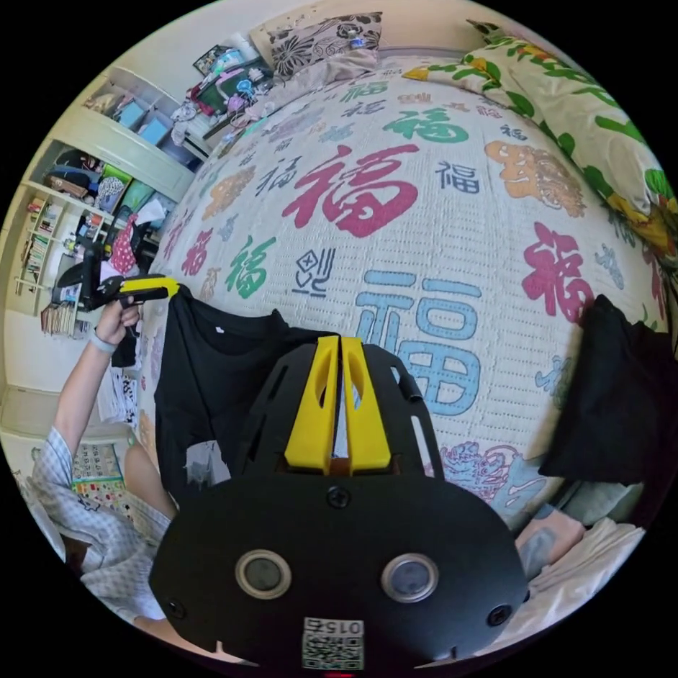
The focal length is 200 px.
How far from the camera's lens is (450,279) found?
17.0cm

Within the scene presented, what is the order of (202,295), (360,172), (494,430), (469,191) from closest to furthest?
(494,430) < (469,191) < (360,172) < (202,295)

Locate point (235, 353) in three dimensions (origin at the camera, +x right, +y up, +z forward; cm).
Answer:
(-14.2, -2.0, 25.5)

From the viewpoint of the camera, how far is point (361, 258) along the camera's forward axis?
0.21m

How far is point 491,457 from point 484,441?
1.9cm

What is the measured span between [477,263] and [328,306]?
15.9 centimetres

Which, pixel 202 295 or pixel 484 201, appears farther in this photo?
pixel 202 295

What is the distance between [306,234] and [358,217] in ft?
0.23

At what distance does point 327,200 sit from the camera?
236 millimetres

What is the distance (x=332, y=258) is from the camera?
0.716 feet

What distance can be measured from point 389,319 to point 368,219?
123mm

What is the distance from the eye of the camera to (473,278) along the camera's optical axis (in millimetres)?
162

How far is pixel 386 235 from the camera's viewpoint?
199 millimetres

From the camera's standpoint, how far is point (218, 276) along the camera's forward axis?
1.001 feet

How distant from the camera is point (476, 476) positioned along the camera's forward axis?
135mm

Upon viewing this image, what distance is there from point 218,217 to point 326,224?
30.9cm

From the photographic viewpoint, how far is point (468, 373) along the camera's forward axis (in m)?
0.15

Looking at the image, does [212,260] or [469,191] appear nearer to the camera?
[469,191]

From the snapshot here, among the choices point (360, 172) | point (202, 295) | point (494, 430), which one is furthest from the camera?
point (202, 295)

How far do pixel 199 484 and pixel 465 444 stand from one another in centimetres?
44.0

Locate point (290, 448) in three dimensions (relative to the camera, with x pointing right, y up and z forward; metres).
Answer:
(-0.016, -0.036, 0.061)

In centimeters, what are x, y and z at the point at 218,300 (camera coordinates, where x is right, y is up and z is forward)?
(-19.5, 6.3, 29.0)

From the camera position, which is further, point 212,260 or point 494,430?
point 212,260
